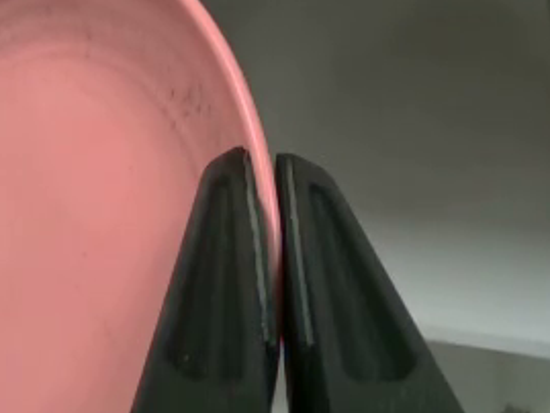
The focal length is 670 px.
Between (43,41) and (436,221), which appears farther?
(436,221)

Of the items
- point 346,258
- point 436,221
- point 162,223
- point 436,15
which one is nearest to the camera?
point 346,258

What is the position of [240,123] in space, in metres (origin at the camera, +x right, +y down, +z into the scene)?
(-0.007, -0.014, 0.118)

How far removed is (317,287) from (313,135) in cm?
47.6

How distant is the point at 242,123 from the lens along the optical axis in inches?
4.60

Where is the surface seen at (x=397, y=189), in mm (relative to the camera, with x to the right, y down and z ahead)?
(91, -12, 517)

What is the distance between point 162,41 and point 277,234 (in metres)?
0.059

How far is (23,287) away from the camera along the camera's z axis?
0.531 feet

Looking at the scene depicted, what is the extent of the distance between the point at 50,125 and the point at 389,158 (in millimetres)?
411

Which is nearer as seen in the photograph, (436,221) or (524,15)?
(436,221)

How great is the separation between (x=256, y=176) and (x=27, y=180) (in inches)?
3.13

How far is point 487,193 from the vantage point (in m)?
0.516

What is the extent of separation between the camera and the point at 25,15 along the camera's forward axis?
16.2cm

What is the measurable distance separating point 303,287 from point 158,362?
24 millimetres

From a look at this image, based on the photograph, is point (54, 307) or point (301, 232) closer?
point (301, 232)

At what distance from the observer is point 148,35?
143 millimetres

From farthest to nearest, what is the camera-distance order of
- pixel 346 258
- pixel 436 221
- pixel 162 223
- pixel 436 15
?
pixel 436 15
pixel 436 221
pixel 162 223
pixel 346 258

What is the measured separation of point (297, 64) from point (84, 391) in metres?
0.520

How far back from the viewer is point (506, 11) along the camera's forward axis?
68.4 cm

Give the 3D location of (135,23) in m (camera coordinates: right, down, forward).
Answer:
(-0.031, -0.040, 0.145)

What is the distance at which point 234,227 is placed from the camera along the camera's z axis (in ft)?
0.335

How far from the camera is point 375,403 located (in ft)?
0.262

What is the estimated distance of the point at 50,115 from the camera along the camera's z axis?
0.531ft
